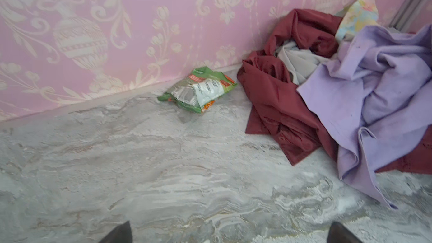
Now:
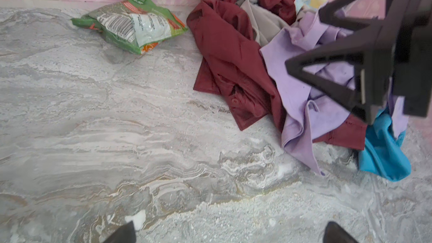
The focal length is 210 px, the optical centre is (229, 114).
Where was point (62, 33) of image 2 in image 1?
[152, 107]
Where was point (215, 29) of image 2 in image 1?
[255, 81]
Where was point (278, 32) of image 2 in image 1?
[315, 68]
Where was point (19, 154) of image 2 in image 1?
[128, 195]
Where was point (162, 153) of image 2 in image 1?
[221, 191]
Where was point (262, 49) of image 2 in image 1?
[298, 88]
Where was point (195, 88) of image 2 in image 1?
[247, 131]
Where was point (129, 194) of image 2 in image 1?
[197, 226]
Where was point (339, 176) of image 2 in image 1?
[425, 211]
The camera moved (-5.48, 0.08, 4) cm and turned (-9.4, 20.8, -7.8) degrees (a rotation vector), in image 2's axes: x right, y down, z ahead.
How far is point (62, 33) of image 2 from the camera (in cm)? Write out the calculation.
In image 1: (152, 107)
Lens distortion: small, but non-square pixels can throw off triangulation
Depth ≈ 30.1 cm
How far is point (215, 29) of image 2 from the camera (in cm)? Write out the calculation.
In image 1: (255, 81)
Lens distortion: small, but non-square pixels can throw off triangulation
Depth ≈ 31.4 cm
